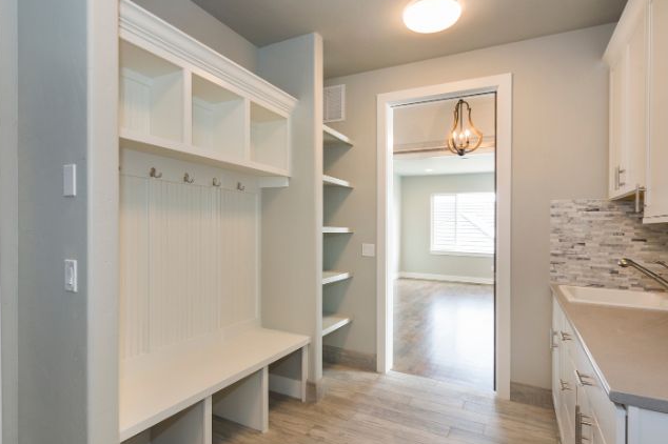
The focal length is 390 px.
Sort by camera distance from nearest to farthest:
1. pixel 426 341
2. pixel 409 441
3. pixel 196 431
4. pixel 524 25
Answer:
pixel 196 431
pixel 409 441
pixel 524 25
pixel 426 341

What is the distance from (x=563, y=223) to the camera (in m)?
2.87

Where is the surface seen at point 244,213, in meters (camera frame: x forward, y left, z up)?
(2.82, 0.66, 0.06)

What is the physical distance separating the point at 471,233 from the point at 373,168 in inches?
250

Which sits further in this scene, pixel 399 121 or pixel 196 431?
pixel 399 121

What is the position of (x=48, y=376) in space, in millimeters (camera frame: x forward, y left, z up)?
(1449, 1136, -614)

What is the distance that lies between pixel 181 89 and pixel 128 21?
38 cm

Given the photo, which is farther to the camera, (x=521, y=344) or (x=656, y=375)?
(x=521, y=344)

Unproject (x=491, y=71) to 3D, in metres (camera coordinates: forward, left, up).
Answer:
(3.09, -1.18, 1.14)

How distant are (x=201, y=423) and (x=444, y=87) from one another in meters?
2.91

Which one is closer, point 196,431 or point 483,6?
point 196,431

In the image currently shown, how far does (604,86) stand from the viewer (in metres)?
2.79

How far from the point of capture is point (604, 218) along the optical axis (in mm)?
2755

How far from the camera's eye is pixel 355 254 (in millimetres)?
3520

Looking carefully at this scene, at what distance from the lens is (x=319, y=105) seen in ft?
9.54

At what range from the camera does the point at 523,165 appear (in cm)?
299

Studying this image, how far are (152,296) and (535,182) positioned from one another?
2713 millimetres

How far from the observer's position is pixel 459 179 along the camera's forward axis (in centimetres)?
921

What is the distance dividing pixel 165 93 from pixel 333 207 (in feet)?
6.29

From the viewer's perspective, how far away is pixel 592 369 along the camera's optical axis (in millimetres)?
1278

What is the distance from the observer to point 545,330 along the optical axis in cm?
290

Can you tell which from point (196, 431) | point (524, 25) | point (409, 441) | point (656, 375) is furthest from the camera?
point (524, 25)

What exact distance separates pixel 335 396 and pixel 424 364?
1.12 m
